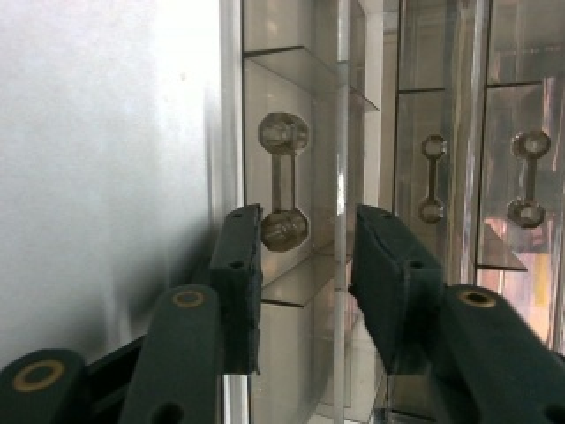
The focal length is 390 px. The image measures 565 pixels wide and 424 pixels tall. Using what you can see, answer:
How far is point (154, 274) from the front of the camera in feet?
0.27

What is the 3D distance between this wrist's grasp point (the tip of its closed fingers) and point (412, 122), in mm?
78

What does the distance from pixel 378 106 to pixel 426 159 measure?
3.0 centimetres

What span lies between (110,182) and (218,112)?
0.04 metres

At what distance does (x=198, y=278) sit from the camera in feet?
0.28

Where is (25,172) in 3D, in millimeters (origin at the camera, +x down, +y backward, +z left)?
(-6, -55, 37)

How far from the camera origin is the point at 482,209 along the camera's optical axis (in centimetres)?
15.4

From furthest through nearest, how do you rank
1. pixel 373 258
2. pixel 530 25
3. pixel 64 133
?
pixel 530 25 → pixel 373 258 → pixel 64 133

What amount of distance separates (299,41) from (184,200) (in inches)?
1.88

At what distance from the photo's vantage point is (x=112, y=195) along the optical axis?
0.07m

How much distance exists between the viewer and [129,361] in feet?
0.21

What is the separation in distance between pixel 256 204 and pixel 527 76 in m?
0.12

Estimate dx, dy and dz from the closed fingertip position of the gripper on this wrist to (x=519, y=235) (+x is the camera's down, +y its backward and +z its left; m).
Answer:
(0.003, -0.037, -0.085)

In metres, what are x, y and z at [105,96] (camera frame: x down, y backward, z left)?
(-0.021, -0.067, 0.032)

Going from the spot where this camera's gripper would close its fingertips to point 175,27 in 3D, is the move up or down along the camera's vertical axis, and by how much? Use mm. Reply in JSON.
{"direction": "up", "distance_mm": 48}

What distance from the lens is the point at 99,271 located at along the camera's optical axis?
6.8 centimetres

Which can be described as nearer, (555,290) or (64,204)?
(64,204)

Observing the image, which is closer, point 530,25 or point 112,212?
point 112,212

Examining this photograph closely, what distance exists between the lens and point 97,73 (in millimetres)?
66

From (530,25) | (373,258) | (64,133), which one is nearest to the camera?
(64,133)

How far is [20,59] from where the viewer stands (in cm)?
5.3

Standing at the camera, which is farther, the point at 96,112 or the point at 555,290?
the point at 555,290

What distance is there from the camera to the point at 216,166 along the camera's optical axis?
0.10 meters

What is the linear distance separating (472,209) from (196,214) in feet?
0.37

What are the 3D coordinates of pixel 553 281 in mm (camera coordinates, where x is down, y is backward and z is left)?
(27, -148, -103)

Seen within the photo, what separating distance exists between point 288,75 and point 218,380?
74mm

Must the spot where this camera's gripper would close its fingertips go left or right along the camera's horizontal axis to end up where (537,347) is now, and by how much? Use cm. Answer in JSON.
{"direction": "right", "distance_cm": 2.9}
